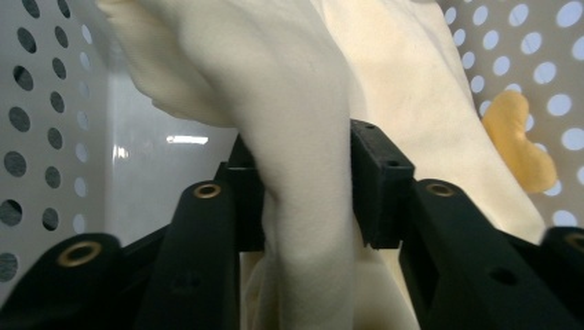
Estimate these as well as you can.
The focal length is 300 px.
Q: What's the 3D distance the spot at pixel (361,157) to the spot at pixel (227,231) in inches?
A: approximately 1.9 inches
Q: Camera-to-spot at pixel (55,165) range in inches?
A: approximately 4.1 inches
Q: quick check: the spot at pixel (463,275) or the perforated basket wall at (544,62) closer to cam?
A: the spot at pixel (463,275)
